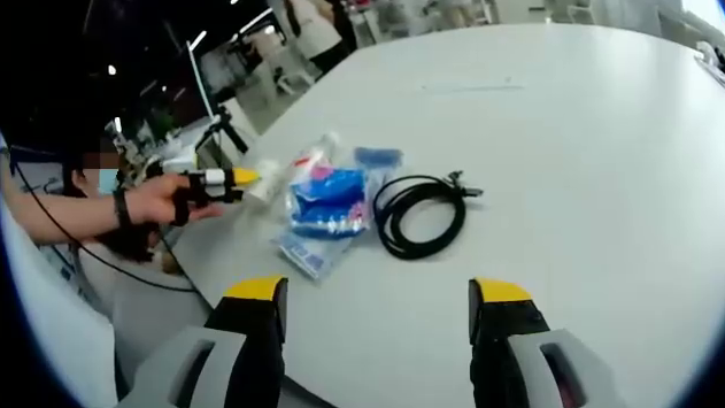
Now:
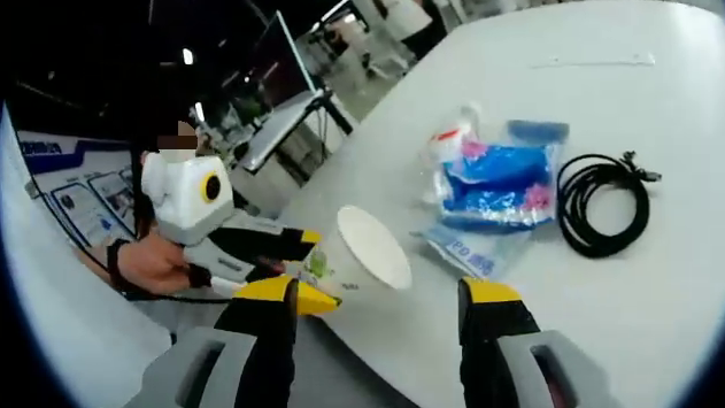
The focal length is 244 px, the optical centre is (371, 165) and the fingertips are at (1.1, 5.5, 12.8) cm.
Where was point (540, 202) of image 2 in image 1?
[360, 215]
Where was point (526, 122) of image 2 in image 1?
[367, 149]
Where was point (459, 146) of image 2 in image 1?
[308, 171]
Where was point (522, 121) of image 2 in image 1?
[364, 148]
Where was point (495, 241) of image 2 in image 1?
[326, 246]
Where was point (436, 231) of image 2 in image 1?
[285, 238]
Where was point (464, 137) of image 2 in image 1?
[316, 163]
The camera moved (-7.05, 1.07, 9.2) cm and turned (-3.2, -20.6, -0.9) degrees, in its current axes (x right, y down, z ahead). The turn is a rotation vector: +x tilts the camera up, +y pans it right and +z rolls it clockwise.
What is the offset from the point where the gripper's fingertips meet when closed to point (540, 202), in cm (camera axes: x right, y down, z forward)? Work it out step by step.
In image 1: (360, 215)
Lens distortion: too large to triangulate
Depth ≈ 18.7 cm
Right of the camera ≈ 15.9 cm
Down from the camera ≈ 3.5 cm
From the fingertips = (right, down, depth) - fingertips = (15.9, 3.5, 18.7) - (1.1, 5.5, 12.8) = (14.8, -2.0, 5.9) cm
If I closed now, would that point be between the fingertips? no
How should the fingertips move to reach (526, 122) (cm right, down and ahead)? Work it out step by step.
In image 1: (367, 149)
Lens distortion: too large to triangulate
Depth ≈ 26.6 cm
Right of the camera ≈ 20.1 cm
Down from the camera ≈ -5.5 cm
From the fingertips = (right, down, depth) - fingertips = (20.1, -5.5, 26.6) - (1.1, 5.5, 12.8) = (19.0, -11.0, 13.8) cm
If I closed now, would that point be between the fingertips? no
